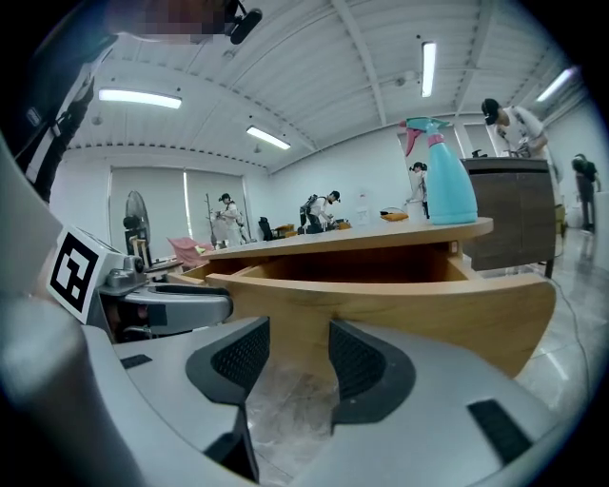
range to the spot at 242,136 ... 255.2 centimetres
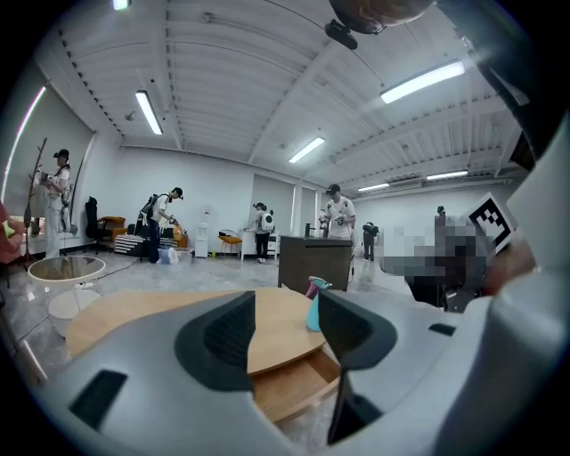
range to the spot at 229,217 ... 337.6 centimetres
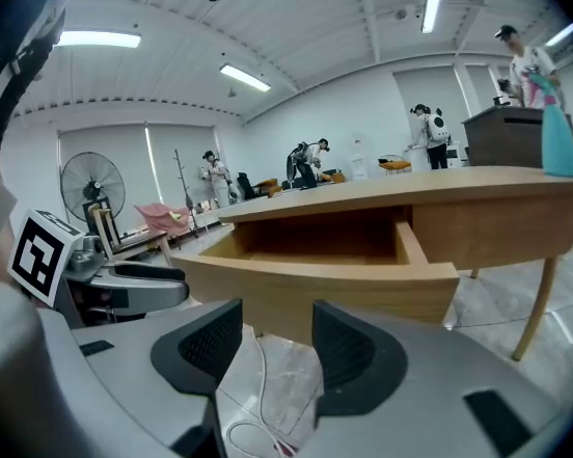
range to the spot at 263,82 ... 212.8 centimetres
